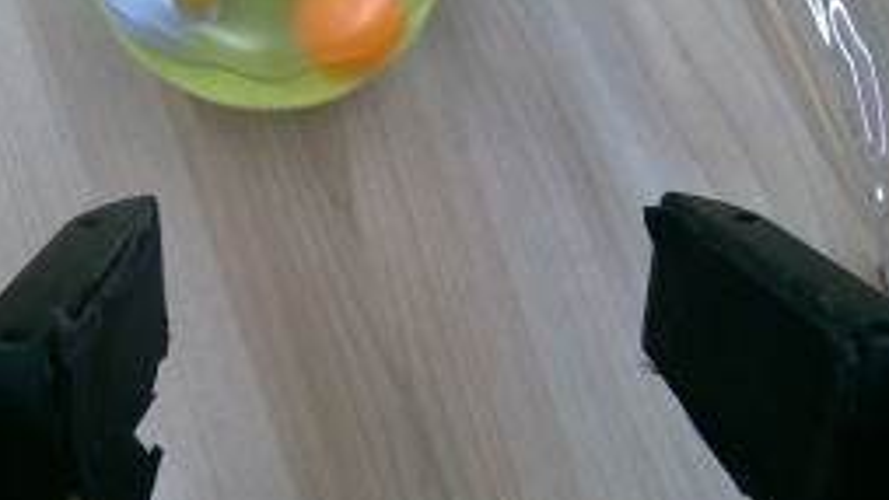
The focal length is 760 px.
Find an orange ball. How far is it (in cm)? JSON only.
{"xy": [351, 5], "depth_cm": 16.6}
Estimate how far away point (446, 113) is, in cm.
21.9
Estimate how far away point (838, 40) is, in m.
0.23
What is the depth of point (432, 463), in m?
0.21
